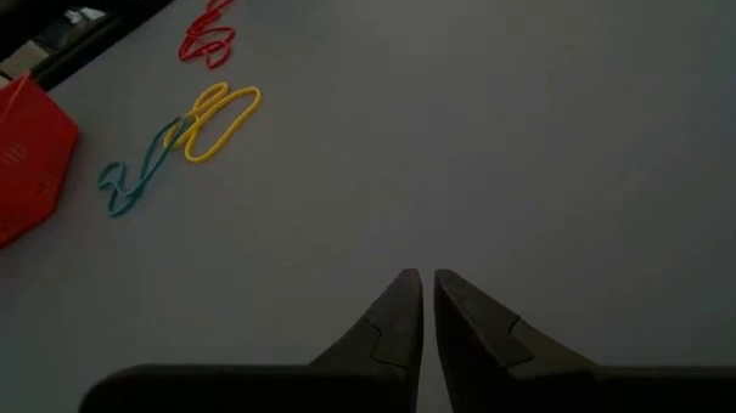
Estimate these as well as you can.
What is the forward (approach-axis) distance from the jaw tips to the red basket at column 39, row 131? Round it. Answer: Something like 24 centimeters.
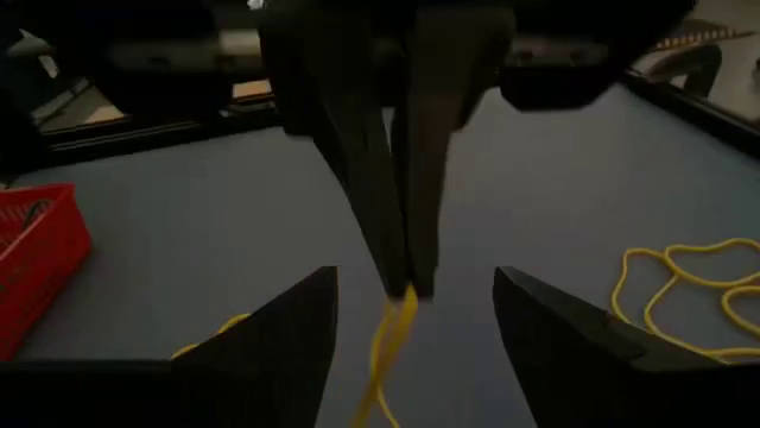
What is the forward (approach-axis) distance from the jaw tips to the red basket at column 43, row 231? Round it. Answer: Something like 16 centimeters.
